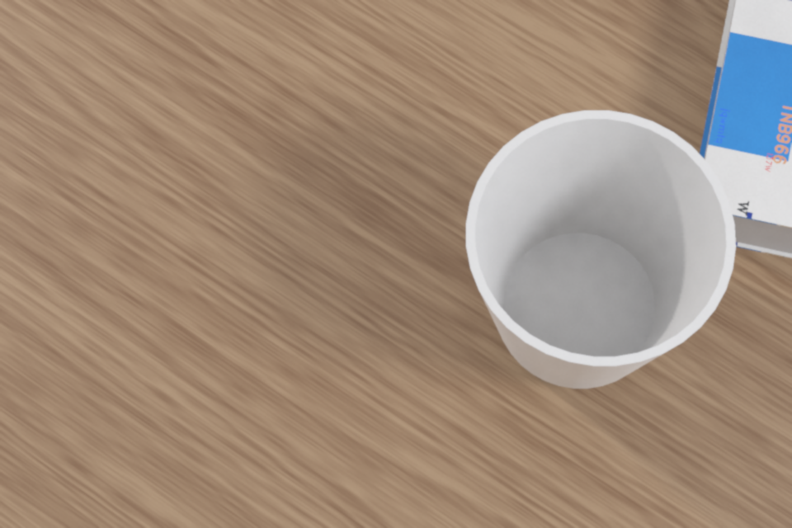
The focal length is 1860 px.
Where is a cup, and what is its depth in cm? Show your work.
Position in the image: (598, 245)
Edge pixels: (541, 121), (659, 356)
Span in pixels = sqrt((659 - 541)^2 + (356 - 121)^2) = 263 px
Actual span ≈ 8.8 cm
Depth = focal length * actual span / span in pixels = 1860 * 8.8 / 263 = 62.2 cm
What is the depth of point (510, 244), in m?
0.67
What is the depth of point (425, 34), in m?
0.72
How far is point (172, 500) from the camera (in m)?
0.67
